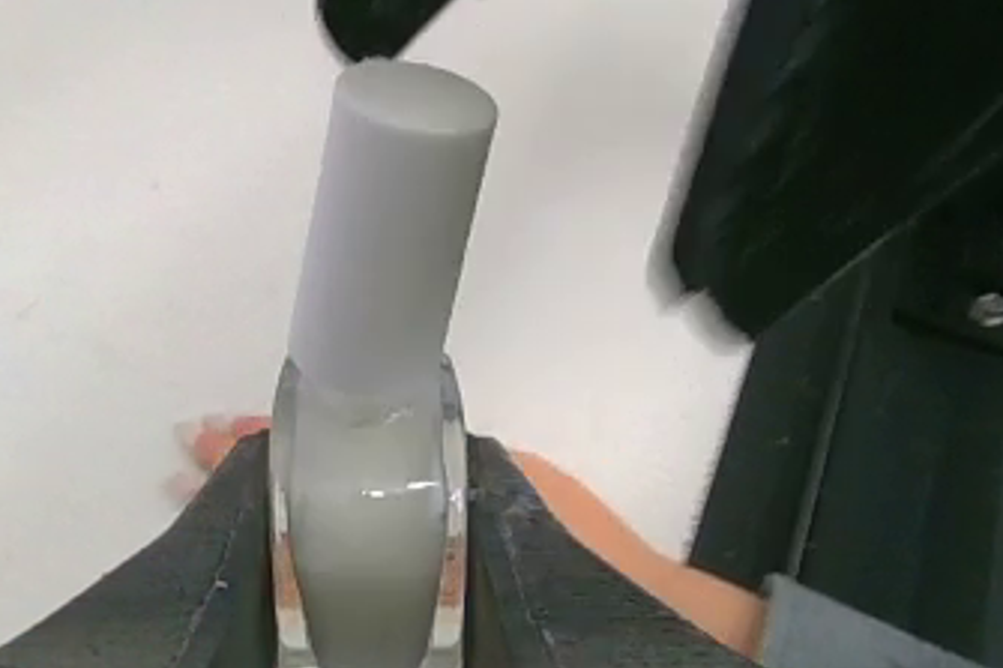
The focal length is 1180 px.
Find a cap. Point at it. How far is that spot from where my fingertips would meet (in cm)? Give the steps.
Where the fingertips would meet: pixel (373, 462), depth: about 14.9 cm
Cap: pixel (411, 127), depth: about 10.9 cm
Forward = object depth - fingertip depth = 10.9 - 14.9 = -4.0 cm
Right of the fingertips: about 0.4 cm
Down from the fingertips: about -3.6 cm
Distance = sqrt(forward^2 + right^2 + down^2) = sqrt((-4.0)^2 + 0.4^2 + (-3.6)^2) = 5.4 cm
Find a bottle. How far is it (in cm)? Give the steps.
Position in the image: (369, 426)
Edge pixels: (276, 389), (459, 400)
Apparent size = sqrt((459 - 276)^2 + (400 - 389)^2) = 183 px
True size: about 2.0 cm
Depth = focal length * true size / apparent size = 1180 * 2.0 / 183 = 12.9 cm
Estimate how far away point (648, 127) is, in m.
0.557
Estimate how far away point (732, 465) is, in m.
0.439
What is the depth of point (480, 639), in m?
0.113
